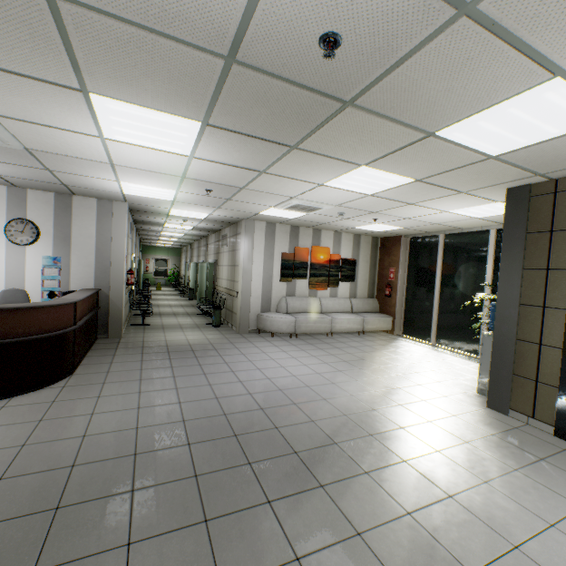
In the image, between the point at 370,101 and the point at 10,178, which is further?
the point at 10,178

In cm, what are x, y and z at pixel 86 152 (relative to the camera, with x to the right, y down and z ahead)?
(-263, -175, 391)

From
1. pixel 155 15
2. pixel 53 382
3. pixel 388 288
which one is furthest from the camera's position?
pixel 388 288

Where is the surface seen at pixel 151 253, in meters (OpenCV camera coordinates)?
(-10.66, -2.41, 23.67)

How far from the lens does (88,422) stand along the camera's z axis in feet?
11.0

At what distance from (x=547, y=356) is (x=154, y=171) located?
6150 millimetres

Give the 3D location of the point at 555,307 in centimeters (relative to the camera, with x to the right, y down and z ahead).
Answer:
(351, 32, 372)

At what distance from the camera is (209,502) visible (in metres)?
2.30

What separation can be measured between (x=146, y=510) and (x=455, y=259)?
8.51m

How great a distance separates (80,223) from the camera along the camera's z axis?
21.9 ft

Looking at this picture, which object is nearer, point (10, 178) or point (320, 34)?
point (320, 34)

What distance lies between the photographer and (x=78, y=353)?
511 centimetres

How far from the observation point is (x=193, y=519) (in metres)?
2.14

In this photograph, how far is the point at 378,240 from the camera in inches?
408

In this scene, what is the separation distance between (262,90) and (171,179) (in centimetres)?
307

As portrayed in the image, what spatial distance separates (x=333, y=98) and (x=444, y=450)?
373 cm

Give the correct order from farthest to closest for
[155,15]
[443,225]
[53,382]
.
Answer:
[443,225]
[53,382]
[155,15]

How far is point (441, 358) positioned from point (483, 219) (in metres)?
3.34

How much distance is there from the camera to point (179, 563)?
1.81 metres

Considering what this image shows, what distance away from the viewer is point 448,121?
260 centimetres

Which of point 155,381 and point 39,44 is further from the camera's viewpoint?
point 155,381

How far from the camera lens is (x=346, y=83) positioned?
2.17m

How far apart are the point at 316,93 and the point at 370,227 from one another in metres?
6.40
